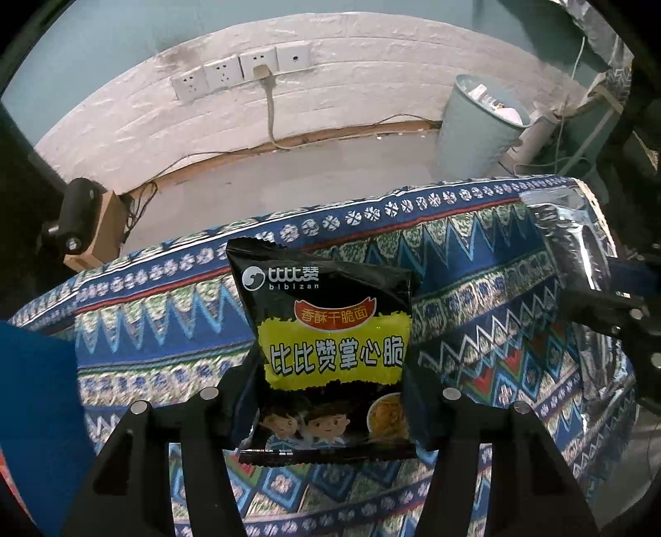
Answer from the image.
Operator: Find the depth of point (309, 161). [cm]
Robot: 67.3 centimetres.
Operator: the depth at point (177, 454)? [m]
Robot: 0.122 metres.
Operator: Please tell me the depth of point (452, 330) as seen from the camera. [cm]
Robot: 16.3 centimetres.
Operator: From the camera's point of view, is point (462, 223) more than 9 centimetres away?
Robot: Yep.
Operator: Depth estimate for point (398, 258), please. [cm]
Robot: 16.7 centimetres.
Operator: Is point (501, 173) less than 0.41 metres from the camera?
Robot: Nope.
